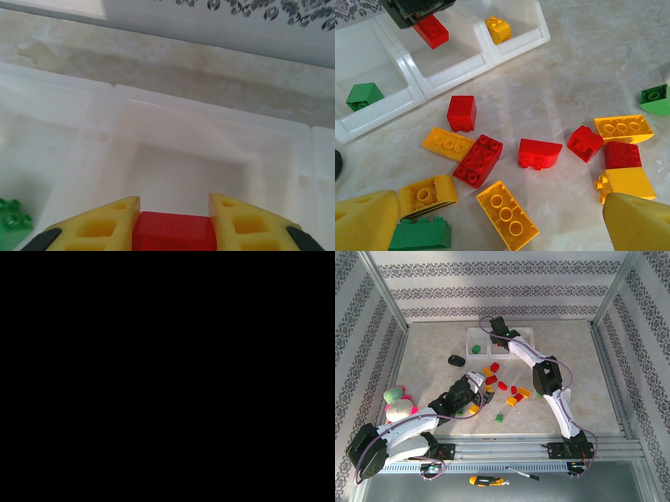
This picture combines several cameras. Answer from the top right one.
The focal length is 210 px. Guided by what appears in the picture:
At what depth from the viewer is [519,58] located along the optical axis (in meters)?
0.382

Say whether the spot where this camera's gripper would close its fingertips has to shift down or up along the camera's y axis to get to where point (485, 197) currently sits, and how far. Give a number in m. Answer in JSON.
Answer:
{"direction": "down", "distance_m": 0.039}

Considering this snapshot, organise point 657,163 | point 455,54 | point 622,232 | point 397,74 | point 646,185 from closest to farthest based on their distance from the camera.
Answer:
point 622,232 → point 646,185 → point 657,163 → point 397,74 → point 455,54

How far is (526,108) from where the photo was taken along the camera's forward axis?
31.0 centimetres

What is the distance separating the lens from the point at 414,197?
222 mm

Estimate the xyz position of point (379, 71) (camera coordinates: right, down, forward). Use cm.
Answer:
(-22.2, -10.3, 38.0)

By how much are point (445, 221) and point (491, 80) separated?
0.756 feet

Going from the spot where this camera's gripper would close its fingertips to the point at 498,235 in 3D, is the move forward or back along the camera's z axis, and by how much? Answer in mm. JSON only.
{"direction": "forward", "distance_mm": 116}

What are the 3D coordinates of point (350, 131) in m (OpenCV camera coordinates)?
(-0.188, 0.005, 0.259)

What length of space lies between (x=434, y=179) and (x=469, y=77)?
0.165m

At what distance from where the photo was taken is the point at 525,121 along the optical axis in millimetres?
295

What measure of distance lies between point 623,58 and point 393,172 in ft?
1.358

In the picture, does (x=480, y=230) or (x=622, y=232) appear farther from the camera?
(x=480, y=230)

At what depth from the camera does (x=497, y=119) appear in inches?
11.85

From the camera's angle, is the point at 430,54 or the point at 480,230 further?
the point at 430,54

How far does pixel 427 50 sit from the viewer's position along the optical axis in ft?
1.355

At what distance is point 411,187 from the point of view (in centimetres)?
22.4

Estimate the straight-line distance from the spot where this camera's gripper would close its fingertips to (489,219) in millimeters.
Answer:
143

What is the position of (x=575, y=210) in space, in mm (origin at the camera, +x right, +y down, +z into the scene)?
(83, 89, 220)

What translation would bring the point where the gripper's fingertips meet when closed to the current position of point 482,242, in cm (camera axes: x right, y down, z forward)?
(-1.7, 8.3, 11.4)

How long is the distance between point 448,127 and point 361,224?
0.751ft

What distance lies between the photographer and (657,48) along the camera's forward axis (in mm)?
376

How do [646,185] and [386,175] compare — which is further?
[386,175]

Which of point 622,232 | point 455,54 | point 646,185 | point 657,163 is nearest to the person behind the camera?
point 622,232

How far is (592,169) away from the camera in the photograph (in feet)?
0.808

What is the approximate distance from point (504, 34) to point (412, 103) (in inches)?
8.41

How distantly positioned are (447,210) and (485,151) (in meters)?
0.078
